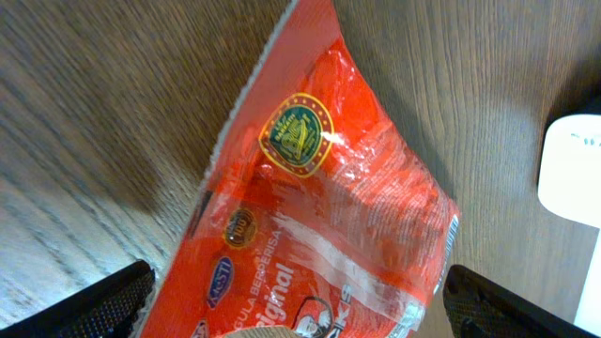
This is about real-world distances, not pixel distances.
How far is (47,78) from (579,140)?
10.98 inches

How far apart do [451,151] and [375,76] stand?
75 mm

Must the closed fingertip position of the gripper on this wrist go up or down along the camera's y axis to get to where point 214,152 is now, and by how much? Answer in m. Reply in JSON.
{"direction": "up", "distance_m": 0.040}

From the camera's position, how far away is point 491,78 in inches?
6.62

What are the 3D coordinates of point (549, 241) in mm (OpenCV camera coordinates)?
(245, 72, 294)

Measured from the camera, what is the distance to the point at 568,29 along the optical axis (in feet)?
0.611

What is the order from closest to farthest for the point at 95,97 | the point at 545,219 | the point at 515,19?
the point at 95,97 → the point at 515,19 → the point at 545,219

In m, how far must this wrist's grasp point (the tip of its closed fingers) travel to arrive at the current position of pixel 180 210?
0.050

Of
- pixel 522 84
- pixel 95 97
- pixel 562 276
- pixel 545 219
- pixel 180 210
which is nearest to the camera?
pixel 95 97

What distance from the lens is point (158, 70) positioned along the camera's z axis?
0.307 feet

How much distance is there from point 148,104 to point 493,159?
20.1 centimetres

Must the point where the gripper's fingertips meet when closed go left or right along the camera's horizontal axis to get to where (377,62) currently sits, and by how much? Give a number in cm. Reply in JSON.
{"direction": "right", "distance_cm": 3.4}

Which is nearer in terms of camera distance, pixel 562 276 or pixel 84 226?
pixel 84 226

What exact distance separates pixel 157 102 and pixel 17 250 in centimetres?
6.2

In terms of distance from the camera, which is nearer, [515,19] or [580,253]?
[515,19]

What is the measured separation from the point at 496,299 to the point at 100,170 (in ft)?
0.381

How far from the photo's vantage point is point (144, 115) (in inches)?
3.78

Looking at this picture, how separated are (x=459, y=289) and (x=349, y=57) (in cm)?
8.8

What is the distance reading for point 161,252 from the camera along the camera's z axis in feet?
0.375

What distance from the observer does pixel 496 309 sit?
7.1cm

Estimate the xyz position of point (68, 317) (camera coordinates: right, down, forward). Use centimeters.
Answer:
(-4.7, 3.1, 6.2)

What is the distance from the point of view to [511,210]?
23.3 centimetres

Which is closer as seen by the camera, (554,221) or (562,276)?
(554,221)

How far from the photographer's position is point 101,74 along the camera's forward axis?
87 millimetres

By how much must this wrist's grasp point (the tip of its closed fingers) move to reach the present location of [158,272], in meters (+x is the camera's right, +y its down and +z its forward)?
(-0.054, 0.005, 0.022)

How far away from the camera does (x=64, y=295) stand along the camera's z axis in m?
0.104

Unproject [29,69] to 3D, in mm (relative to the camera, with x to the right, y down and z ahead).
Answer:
(-71, -26, 80)
